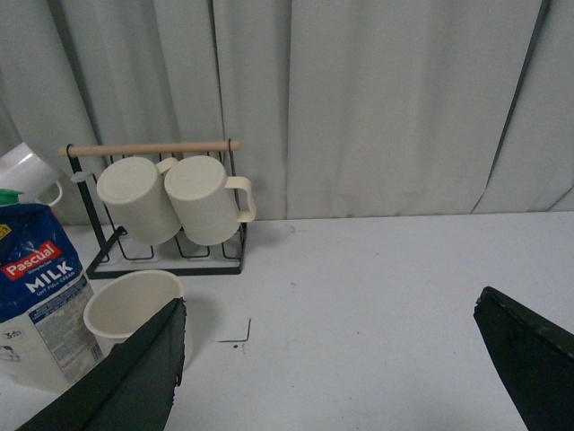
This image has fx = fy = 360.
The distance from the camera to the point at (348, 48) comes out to 18.5 in.
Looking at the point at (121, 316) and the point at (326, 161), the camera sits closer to the point at (121, 316).
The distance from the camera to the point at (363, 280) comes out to 19.8 in.
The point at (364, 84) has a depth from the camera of 19.6 in.
